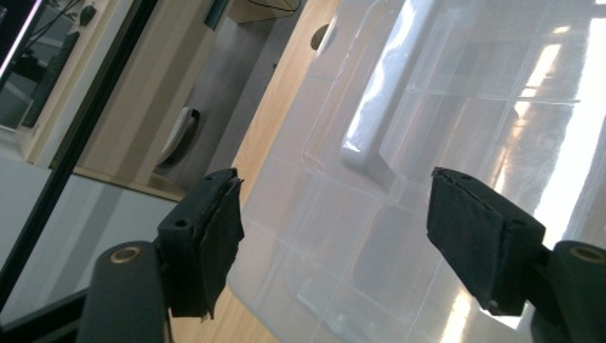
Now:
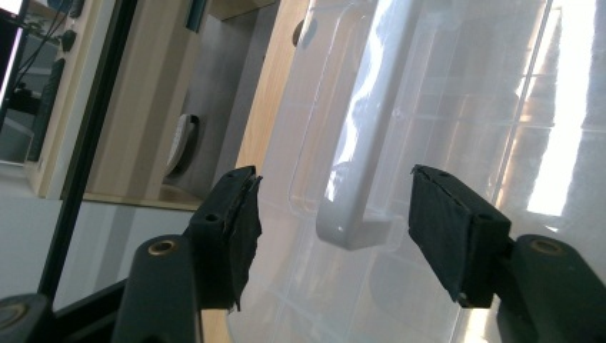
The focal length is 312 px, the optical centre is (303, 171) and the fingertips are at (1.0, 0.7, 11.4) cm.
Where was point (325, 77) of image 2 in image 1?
[347, 57]
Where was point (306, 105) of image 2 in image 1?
[329, 79]
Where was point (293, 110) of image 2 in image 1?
[316, 83]
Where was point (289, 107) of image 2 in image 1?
[312, 81]
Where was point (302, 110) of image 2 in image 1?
[324, 84]
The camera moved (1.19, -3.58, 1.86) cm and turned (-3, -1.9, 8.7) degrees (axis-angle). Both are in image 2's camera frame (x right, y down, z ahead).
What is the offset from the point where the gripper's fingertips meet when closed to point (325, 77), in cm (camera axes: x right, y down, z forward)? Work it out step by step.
In image 1: (347, 57)
Lens distortion: small
Without the rotation = (347, 57) rotated by (3, 1.9, -8.7) degrees = (339, 31)
Disparity in y = 31 - 77 = -46 px
Pixels from centre = 31 - 171 = -140 px
Depth = (focal length * move down - pixels from centre * move ahead) / disparity = (312 * (-3.58) - (-140) * 1.86) / (-46) = (-1116.96 - (-260.4)) / (-46) = -856.56 / (-46) = 18.6 cm
Right of the camera = (x - centre x) * depth / focal length = (325 - 303) * 18.6 / 312 = 1.3 cm
Down from the camera = (y - centre y) * depth / focal length = (77 - 171) * 18.6 / 312 = -5.6 cm
Offset = (right, down, depth) - fingertips = (1.3, -5.6, 18.6) - (1.0, 0.7, 11.4) = (0.3, -6.3, 7.2) cm
Between the fingers? no
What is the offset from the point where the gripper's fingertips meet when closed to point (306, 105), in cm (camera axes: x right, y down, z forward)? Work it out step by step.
In image 1: (329, 79)
Lens distortion: small
Without the rotation = (329, 79) rotated by (3, 1.9, -8.7) degrees = (324, 57)
Disparity in y = 57 - 105 = -48 px
Pixels from centre = 57 - 171 = -114 px
Depth = (focal length * move down - pixels from centre * move ahead) / disparity = (312 * (-3.58) - (-114) * 1.86) / (-48) = (-1116.96 - (-212.04)) / (-48) = -904.92 / (-48) = 18.9 cm
Right of the camera = (x - centre x) * depth / focal length = (306 - 303) * 18.9 / 312 = 0.2 cm
Down from the camera = (y - centre y) * depth / focal length = (105 - 171) * 18.9 / 312 = -4.0 cm
Offset = (right, down, depth) - fingertips = (0.2, -4.0, 18.9) - (1.0, 0.7, 11.4) = (-0.8, -4.7, 7.5) cm
Between the fingers? no
